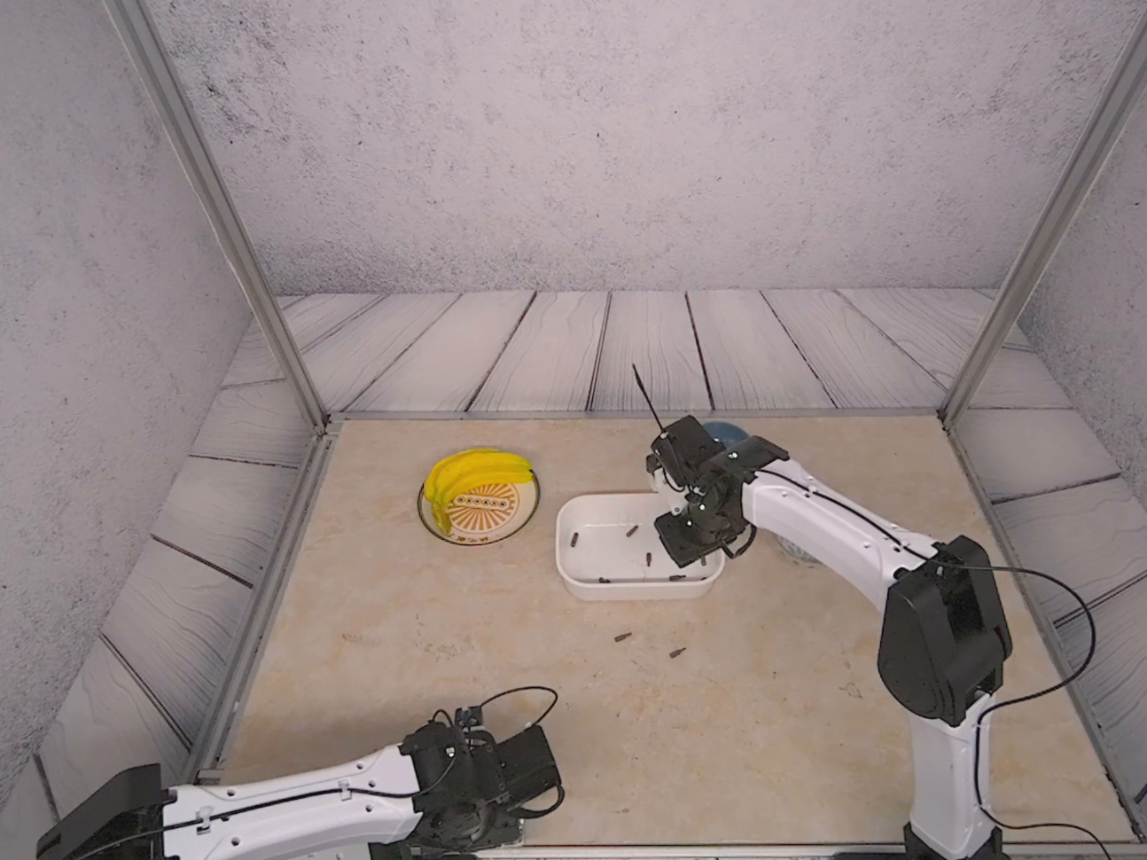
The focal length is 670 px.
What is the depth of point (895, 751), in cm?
85.1
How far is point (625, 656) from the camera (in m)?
0.936
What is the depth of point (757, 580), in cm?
101.0
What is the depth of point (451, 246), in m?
1.015
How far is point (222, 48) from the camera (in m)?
0.811
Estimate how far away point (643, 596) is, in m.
0.985
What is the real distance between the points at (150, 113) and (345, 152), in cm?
22.4
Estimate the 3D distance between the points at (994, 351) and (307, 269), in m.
1.131
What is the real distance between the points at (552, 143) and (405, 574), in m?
0.657
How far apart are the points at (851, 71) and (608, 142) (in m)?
0.316
